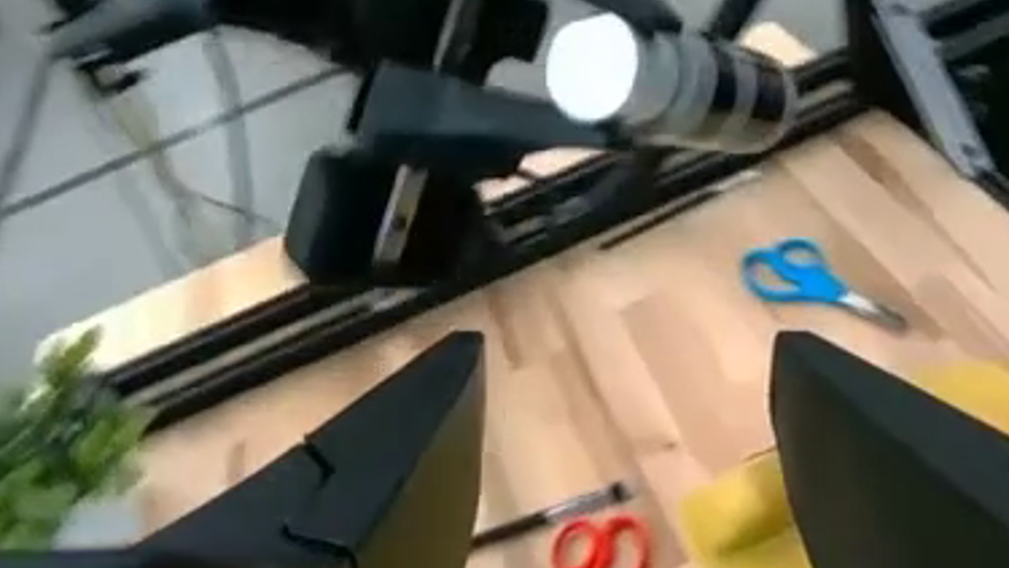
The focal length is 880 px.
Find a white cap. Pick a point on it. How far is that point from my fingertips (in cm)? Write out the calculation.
Where the fingertips would meet: pixel (634, 366), depth: about 11.0 cm
White cap: pixel (595, 47), depth: about 21.4 cm
Ahead = object depth - fingertip depth = 21.4 - 11.0 = 10.4 cm
Right of the fingertips: about 0.0 cm
Down from the fingertips: about -6.0 cm
Total distance = sqrt(ahead^2 + right^2 + down^2) = sqrt(10.4^2 + 0.0^2 + (-6.0)^2) = 12.0 cm
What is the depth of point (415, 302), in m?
0.699
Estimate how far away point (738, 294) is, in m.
0.625
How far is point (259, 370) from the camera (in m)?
0.692
